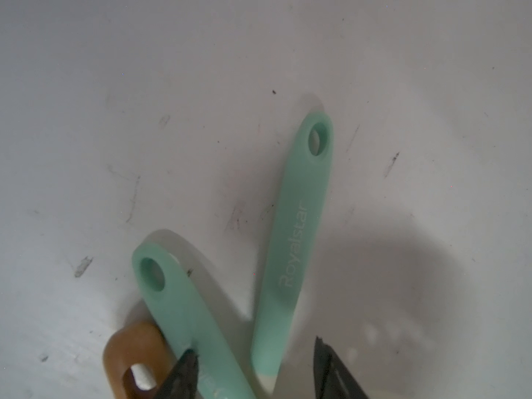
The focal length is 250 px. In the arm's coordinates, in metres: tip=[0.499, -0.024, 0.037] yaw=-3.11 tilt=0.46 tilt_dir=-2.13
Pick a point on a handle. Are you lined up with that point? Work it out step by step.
Handle: at (178, 309)
Where the gripper would land: (244, 326)
Gap right in the picture ≈ -0.029 m
Gap up in the picture ≈ 0.016 m
Picture right, in the arm's axes = (cos(yaw), sin(yaw)) = (cos(-3.11), sin(-3.11)) = (-1.000, -0.032)
Picture up, in the arm's axes = (-sin(yaw), cos(yaw)) = (0.032, -1.000)
Move = gap right × picture right + gap up × picture up = -0.029 × (-1.000, -0.032) + 0.016 × (0.032, -1.000) = (0.030, -0.015) m
Target = tip + move = (0.499, -0.024) + (0.030, -0.015) = (0.529, -0.039) m
Length of the move = √(0.030² + (-0.015)²) = 0.034 m
Lined up (within 0.02 m)? 0.034 ≥ 0.02, so no
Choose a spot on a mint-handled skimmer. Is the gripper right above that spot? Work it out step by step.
Mint-handled skimmer: at (305, 178)
Where the gripper would land: (244, 326)
Gap right in the picture ≈ 0.026 m
Gap up in the picture ≈ 0.064 m
Picture right, in the arm's axes = (cos(yaw), sin(yaw)) = (cos(-3.11), sin(-3.11)) = (-1.000, -0.032)
Picture up, in the arm's axes = (-sin(yaw), cos(yaw)) = (0.032, -1.000)
Move = gap right × picture right + gap up × picture up = 0.026 × (-1.000, -0.032) + 0.064 × (0.032, -1.000) = (-0.024, -0.065) m
Target = tip + move = (0.499, -0.024) + (-0.024, -0.065) = (0.475, -0.089) m
Length of the move = √((-0.024)² + (-0.065)²) = 0.069 m
Lined up (within 0.02 m)? 0.069 ≥ 0.02, so no
